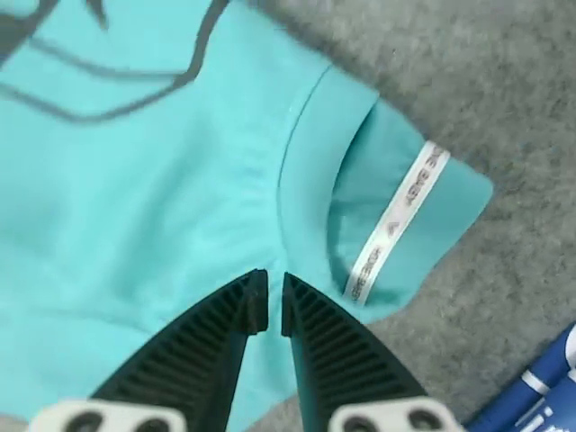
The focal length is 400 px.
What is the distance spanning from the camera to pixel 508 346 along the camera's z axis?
19.8 centimetres

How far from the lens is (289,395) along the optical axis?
185 mm

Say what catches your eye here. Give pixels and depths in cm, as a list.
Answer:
- collar (306, 153): 15.6 cm

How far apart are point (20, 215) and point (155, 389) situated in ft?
0.42

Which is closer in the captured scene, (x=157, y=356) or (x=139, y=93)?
(x=157, y=356)

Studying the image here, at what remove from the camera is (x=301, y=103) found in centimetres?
15.2

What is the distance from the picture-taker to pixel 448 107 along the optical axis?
0.16 metres

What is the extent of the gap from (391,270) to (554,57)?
103 mm

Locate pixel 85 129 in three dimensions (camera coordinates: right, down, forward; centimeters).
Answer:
(-8.4, -3.5, 16.1)

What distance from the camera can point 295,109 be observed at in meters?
0.15

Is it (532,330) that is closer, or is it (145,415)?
(145,415)

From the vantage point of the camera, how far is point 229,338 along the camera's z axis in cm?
9.9

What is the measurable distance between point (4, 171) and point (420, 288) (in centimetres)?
18.4

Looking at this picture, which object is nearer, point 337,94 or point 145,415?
point 145,415

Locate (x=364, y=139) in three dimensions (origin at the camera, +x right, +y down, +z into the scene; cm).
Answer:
(2.6, -3.0, 15.7)

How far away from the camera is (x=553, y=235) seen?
17.9cm

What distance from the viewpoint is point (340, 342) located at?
0.326 ft

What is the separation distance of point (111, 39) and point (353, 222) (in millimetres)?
116
